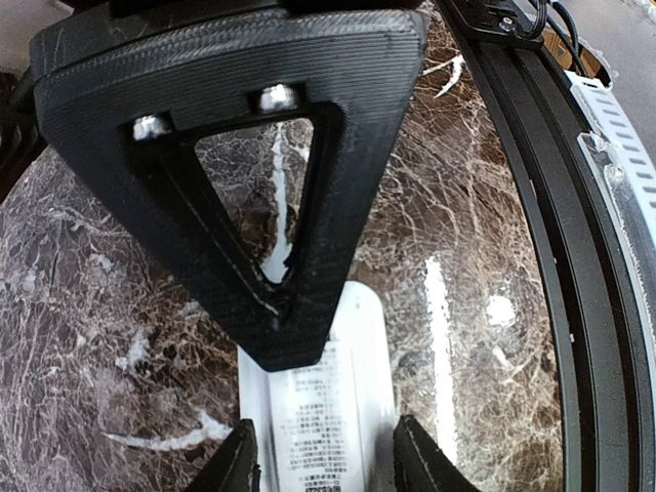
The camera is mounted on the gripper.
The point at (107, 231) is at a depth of 5.8 in.
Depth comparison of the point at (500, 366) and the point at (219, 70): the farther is the point at (500, 366).
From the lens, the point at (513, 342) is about 4.7 in away.
